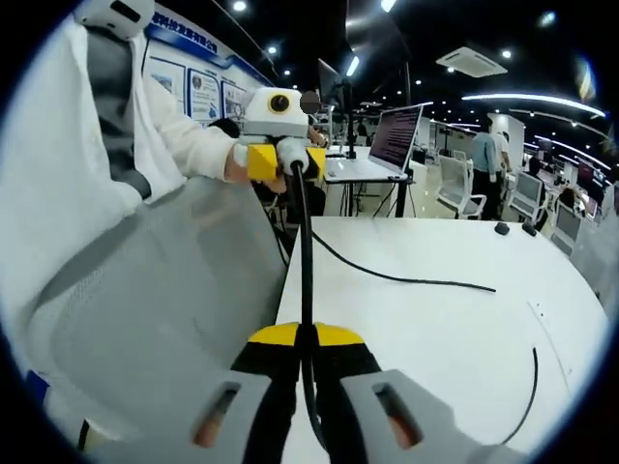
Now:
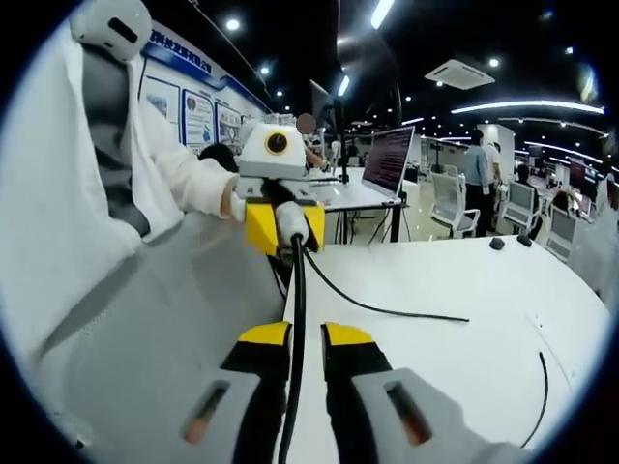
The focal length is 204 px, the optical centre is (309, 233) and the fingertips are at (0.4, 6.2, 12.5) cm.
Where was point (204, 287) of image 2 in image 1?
[205, 251]
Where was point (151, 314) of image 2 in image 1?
[149, 275]
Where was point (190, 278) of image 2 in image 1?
[190, 241]
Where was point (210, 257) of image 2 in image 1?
[213, 222]
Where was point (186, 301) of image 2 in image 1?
[186, 263]
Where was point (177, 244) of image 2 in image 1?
[179, 206]
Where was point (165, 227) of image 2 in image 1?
[167, 190]
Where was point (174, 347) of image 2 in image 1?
[172, 312]
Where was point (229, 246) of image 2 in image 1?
[233, 212]
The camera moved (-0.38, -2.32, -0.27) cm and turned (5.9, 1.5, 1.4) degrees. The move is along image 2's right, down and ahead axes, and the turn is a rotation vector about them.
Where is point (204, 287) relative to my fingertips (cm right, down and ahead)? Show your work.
Same point in image 1: (205, 251)
Lens distortion: too large to triangulate
Depth by eye ≈ 25.6 cm
Right of the camera ≈ -15.0 cm
Down from the camera ≈ 7.8 cm
From the fingertips = (right, down, depth) - fingertips = (-15.0, 7.8, 25.6) - (0.4, 6.2, 12.5) = (-15.4, 1.6, 13.1) cm
Between the fingers? no
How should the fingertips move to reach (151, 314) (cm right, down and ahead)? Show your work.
Same point in image 1: (149, 275)
Lens distortion: too large to triangulate
Depth by eye ≈ 15.8 cm
Right of the camera ≈ -17.2 cm
Down from the camera ≈ 8.9 cm
From the fingertips = (right, down, depth) - fingertips = (-17.2, 8.9, 15.8) - (0.4, 6.2, 12.5) = (-17.6, 2.7, 3.3) cm
Between the fingers? no
